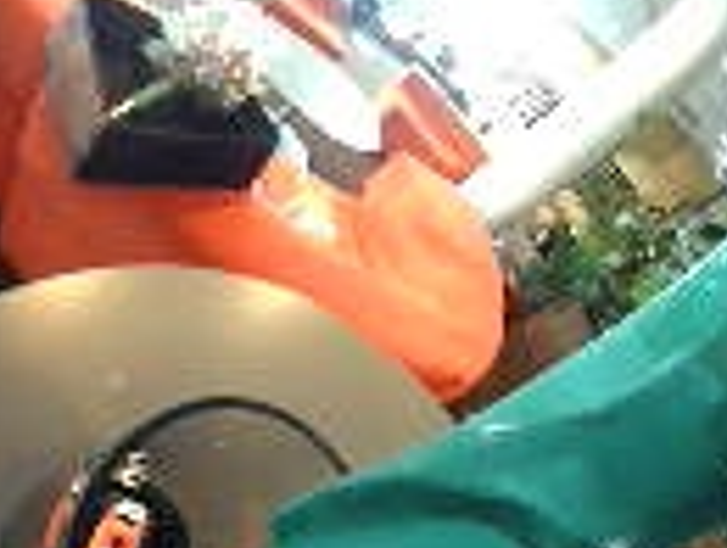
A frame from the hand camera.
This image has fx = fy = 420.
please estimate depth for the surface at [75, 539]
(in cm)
19.0 cm
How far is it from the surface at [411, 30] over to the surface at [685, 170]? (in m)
4.470 m
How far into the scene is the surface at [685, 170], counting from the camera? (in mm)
5157 mm
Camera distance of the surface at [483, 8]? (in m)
4.740 m
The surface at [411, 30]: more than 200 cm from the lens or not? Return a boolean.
True
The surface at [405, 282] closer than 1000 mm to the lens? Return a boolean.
False
